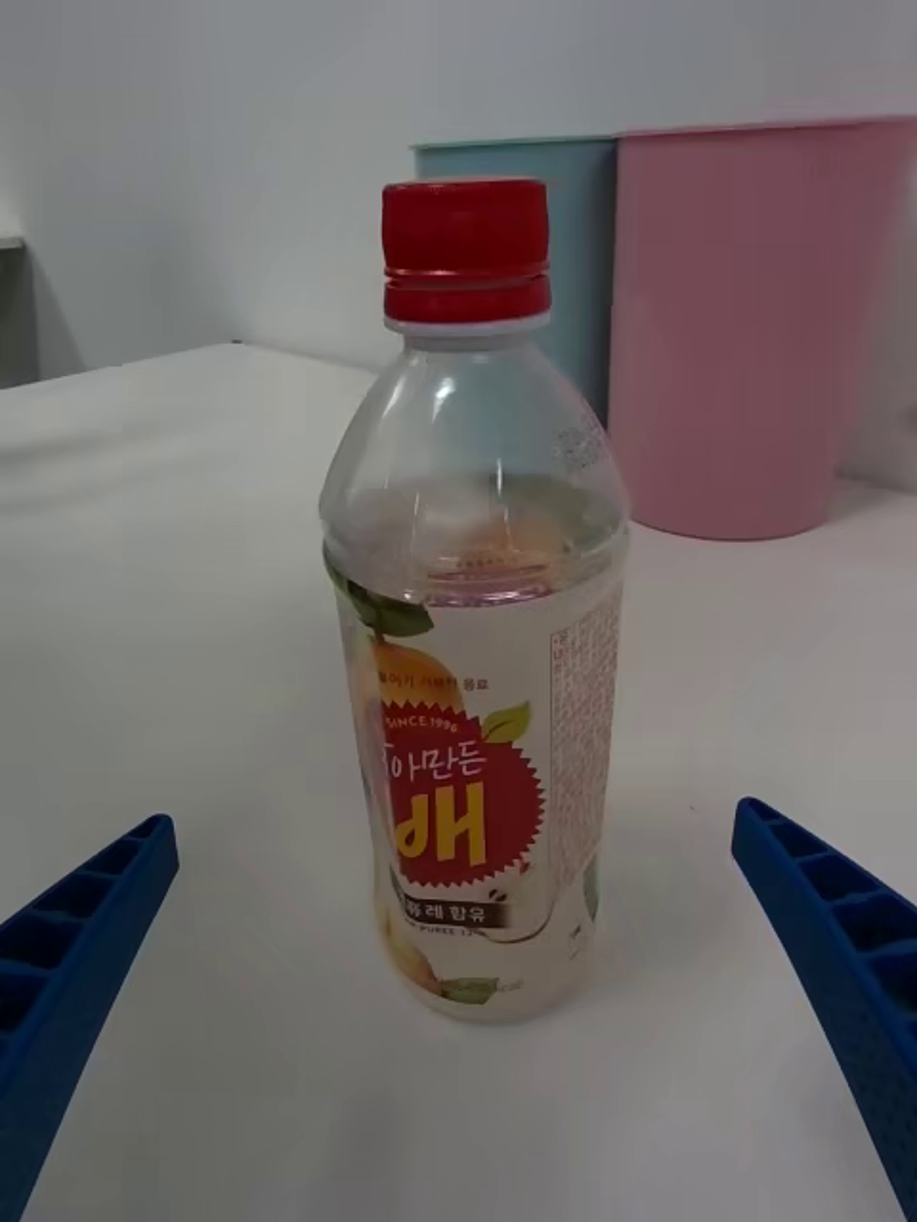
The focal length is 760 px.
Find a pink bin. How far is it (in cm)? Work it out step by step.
Position in the image: (740, 316)
Endpoints: (748, 539), (766, 131)
Span in pixels = √((766 − 748)² + (539 − 131)²) = 408 px
True span ≈ 21.9 cm
Depth = focal length × true span ÷ span in pixels = 760 × 21.9 ÷ 408 = 40.8 cm
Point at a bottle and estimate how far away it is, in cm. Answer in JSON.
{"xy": [476, 541], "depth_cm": 14.1}
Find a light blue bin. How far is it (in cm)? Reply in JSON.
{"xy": [581, 184], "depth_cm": 46.6}
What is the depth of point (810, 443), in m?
0.44
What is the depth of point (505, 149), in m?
0.46
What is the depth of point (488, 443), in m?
0.14
